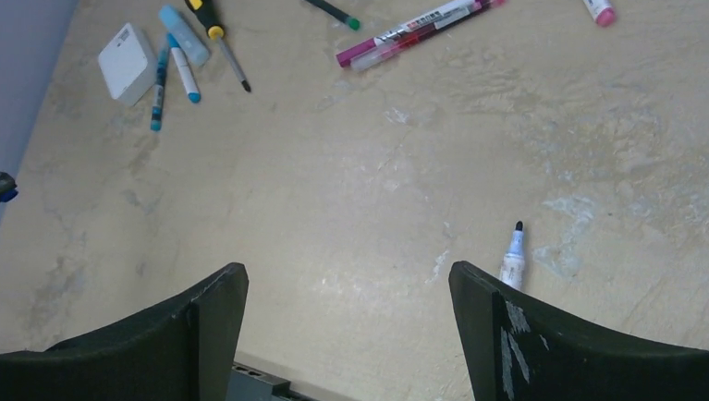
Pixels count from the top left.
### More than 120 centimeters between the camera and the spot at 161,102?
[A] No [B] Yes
[A] No

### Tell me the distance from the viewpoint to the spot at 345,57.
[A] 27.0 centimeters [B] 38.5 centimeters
[B] 38.5 centimeters

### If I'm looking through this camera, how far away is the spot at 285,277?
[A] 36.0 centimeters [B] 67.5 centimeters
[A] 36.0 centimeters

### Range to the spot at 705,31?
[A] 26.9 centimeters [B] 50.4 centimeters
[A] 26.9 centimeters

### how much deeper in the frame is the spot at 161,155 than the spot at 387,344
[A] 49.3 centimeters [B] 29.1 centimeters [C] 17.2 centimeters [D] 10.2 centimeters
[C] 17.2 centimeters

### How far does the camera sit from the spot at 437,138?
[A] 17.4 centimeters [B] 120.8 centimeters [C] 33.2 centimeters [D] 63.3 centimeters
[C] 33.2 centimeters

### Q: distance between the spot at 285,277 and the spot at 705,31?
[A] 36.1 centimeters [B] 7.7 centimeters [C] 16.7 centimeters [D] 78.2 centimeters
[A] 36.1 centimeters

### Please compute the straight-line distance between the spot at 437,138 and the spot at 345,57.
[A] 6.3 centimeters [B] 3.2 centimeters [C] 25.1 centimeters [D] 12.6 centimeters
[D] 12.6 centimeters

